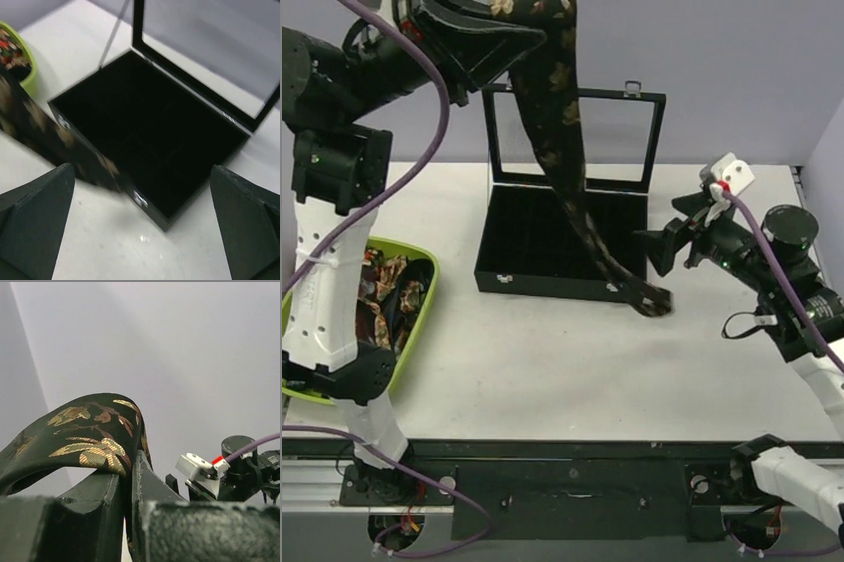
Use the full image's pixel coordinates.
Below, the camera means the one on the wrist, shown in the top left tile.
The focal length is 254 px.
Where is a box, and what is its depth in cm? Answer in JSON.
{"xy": [152, 134], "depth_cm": 51.4}
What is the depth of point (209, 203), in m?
0.494
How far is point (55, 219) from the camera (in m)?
0.118
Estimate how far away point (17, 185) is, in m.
0.513
